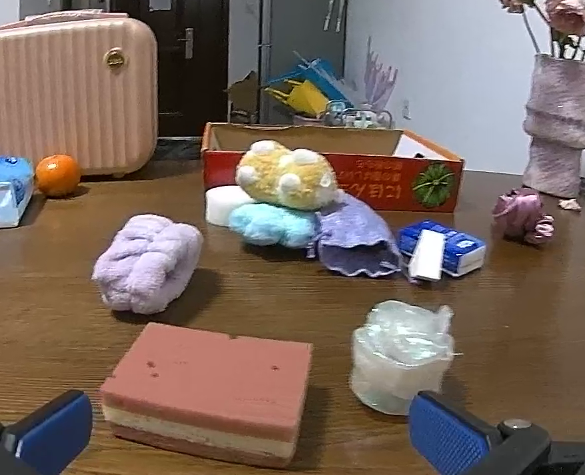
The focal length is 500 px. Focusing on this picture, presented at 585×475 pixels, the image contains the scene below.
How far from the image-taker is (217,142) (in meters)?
0.781

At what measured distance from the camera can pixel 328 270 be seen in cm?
45.2

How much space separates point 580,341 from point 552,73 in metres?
0.558

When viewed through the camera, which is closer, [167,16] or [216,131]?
[216,131]

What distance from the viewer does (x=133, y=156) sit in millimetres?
690

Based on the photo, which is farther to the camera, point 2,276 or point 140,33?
point 140,33

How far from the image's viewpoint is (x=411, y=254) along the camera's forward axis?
47.2 cm

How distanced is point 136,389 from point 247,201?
1.072 feet

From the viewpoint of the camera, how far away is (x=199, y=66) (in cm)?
473.3

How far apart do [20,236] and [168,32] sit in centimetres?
463.6

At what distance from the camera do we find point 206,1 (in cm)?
449.5

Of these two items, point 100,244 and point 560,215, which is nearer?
point 100,244

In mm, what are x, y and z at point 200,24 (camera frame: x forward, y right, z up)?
(4572, -875, 2126)

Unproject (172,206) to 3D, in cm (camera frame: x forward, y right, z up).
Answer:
(59.8, -14.6, 3.8)

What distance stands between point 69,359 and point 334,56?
320.3 cm

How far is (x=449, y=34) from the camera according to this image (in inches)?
65.82

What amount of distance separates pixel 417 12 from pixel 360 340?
2.017 m

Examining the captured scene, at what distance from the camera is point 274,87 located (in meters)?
3.045

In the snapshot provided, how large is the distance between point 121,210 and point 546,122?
2.255ft

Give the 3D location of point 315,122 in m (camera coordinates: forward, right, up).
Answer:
(2.800, 0.136, 0.658)

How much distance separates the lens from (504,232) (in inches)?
22.10

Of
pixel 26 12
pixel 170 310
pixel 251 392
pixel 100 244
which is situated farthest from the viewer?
pixel 26 12

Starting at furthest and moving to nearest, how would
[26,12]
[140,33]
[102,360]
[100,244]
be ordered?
[26,12]
[140,33]
[100,244]
[102,360]
